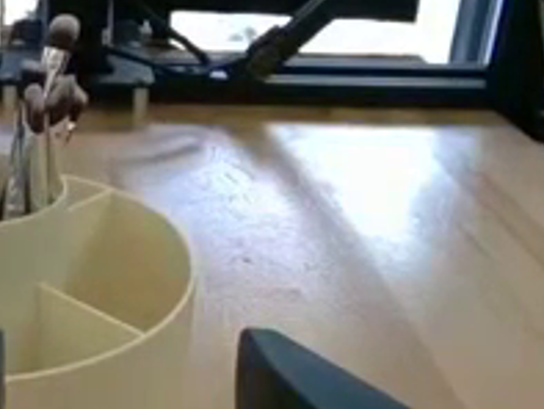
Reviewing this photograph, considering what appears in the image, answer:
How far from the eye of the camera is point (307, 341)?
0.450 meters

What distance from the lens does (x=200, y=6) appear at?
1.055 m

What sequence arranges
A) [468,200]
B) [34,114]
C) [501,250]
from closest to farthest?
[34,114] → [501,250] → [468,200]

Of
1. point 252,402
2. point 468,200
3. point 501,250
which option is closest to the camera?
point 252,402

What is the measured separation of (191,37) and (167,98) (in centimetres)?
11.7

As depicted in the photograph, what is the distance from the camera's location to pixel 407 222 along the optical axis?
0.597 m

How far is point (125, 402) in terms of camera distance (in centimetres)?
26.7

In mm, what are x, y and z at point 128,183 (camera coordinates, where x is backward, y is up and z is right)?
(-602, 14, -97)

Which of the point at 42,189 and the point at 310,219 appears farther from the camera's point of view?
the point at 310,219

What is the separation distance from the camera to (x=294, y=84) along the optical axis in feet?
2.640

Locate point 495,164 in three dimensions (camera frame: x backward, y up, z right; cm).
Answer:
(-71.9, 2.9, 15.7)

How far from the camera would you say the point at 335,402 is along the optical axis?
0.086 metres

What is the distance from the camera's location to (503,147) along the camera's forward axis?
2.478 ft

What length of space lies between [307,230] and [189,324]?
0.278 meters

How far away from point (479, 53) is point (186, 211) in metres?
0.442

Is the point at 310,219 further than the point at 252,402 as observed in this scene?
Yes

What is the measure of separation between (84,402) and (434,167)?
1.583 ft

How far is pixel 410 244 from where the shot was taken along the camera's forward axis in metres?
0.571

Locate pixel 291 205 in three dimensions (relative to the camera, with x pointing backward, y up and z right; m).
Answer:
(-0.604, -0.001, 0.010)

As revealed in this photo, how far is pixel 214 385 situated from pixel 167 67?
42.4cm

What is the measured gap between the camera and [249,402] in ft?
0.336

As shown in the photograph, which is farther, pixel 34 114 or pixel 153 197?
pixel 153 197

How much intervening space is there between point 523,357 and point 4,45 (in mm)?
520
